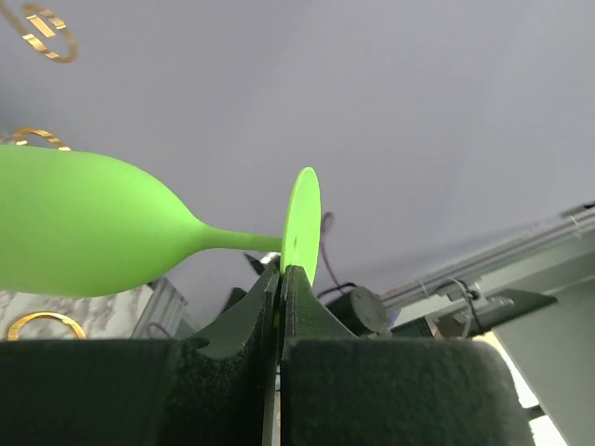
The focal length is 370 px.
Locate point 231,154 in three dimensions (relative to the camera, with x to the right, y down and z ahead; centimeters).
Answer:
(-12.8, -13.4, 66.6)

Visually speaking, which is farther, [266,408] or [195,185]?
[195,185]

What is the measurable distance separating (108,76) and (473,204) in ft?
2.334

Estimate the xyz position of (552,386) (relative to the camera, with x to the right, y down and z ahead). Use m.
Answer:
(1.705, 1.077, 2.439)

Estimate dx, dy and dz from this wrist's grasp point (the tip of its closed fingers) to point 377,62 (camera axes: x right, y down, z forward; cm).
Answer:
(13.3, -28.8, 44.2)

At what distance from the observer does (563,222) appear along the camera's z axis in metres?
0.752

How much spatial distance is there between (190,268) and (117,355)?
0.799 metres

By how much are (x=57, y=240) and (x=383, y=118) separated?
0.588m

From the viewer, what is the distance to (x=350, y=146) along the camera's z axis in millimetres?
665

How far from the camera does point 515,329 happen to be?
9.328 feet

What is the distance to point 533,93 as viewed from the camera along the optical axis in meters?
0.622

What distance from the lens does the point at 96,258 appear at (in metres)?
0.145

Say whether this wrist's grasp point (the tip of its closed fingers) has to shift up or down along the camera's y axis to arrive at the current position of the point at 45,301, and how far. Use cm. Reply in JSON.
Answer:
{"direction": "down", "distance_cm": 9.2}

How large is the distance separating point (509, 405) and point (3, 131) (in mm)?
790

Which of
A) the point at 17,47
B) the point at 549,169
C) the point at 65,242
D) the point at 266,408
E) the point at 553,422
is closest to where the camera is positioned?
the point at 266,408

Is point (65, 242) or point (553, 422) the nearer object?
point (65, 242)

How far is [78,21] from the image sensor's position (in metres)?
0.553

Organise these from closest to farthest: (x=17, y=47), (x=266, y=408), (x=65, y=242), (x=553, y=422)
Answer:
(x=266, y=408) → (x=65, y=242) → (x=17, y=47) → (x=553, y=422)

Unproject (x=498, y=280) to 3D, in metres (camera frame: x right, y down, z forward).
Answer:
(1.575, 0.416, 2.880)

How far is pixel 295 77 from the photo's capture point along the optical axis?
23.70 inches

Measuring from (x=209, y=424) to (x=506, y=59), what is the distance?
2.350 feet

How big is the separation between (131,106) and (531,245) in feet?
2.693

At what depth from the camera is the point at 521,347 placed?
271.7 cm

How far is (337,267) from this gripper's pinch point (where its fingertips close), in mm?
668

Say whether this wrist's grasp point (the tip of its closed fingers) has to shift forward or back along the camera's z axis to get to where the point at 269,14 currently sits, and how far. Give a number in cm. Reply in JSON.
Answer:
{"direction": "forward", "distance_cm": 40.4}

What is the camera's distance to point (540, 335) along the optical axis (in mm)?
2721

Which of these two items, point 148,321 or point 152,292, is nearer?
point 148,321
